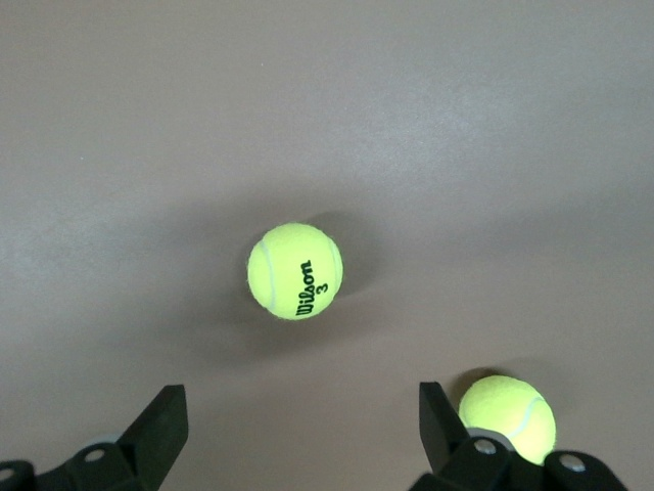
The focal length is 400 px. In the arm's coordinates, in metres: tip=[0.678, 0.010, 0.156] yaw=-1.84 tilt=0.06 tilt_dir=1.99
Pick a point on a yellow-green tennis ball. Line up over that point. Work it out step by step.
Yellow-green tennis ball: at (503, 404)
Spot straight below the gripper: (319, 309)
Offset right in the picture ≈ 0.133 m
Offset up in the picture ≈ -0.074 m
Picture right, in the arm's axes = (cos(yaw), sin(yaw)) = (cos(-1.84), sin(-1.84)) = (-0.266, -0.964)
Picture up, in the arm's axes = (-sin(yaw), cos(yaw)) = (0.964, -0.266)
Move = offset right · picture right + offset up · picture up = 0.133 · (-0.266, -0.964) + (-0.074) · (0.964, -0.266) = (-0.107, -0.109) m
Target = tip + move = (0.678, 0.010) + (-0.107, -0.109) = (0.571, -0.099) m
Distance to move = √((-0.107)² + (-0.109)²) = 0.153 m
Already lined up (within 0.02 m)? 0.153 ≥ 0.02, so no
